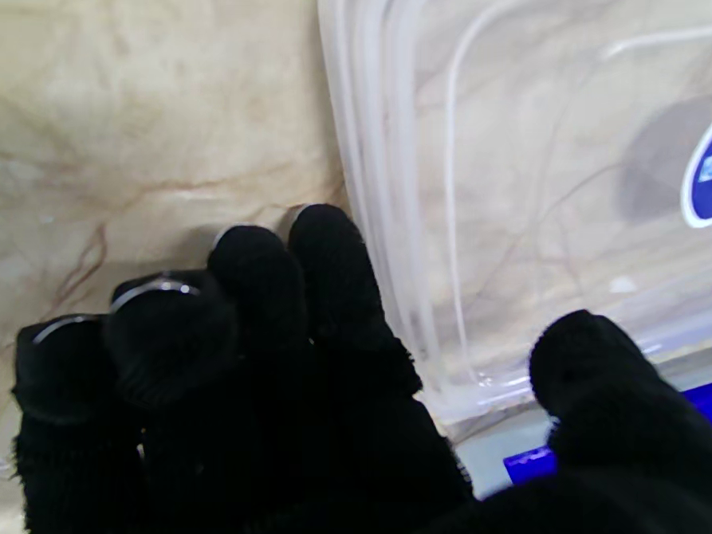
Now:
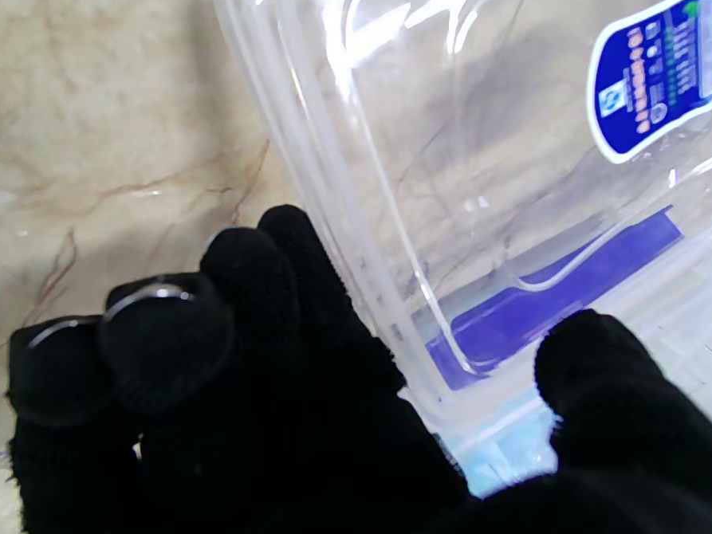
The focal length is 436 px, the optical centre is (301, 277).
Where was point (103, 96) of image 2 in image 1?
[158, 64]
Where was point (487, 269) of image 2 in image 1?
hidden
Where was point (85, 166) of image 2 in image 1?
[127, 149]
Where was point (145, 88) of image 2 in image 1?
[211, 61]
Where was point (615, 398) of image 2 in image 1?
on the gripper
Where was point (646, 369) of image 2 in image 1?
on the gripper
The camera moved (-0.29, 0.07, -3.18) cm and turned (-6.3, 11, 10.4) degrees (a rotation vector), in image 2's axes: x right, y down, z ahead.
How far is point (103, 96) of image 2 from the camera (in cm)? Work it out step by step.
In image 1: (158, 64)
Lens distortion: small
Corrected for the turn = (158, 64) rotated by (6.3, -11, -10.4) degrees = (-4, 19)
Disparity in x = -4 - 103 = -107 px
Pixels from centre = -4 - 301 = -305 px
Depth = (focal length * move right - pixels from centre * move ahead) / disparity = (436 * (-0.29) - (-305) * (-3.18)) / (-107) = (-126.44 - 969.9) / (-107) = -1096.34 / (-107) = 10.2 cm
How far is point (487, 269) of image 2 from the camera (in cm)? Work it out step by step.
In image 1: hidden, so can't triangulate
Depth: about 22.0 cm
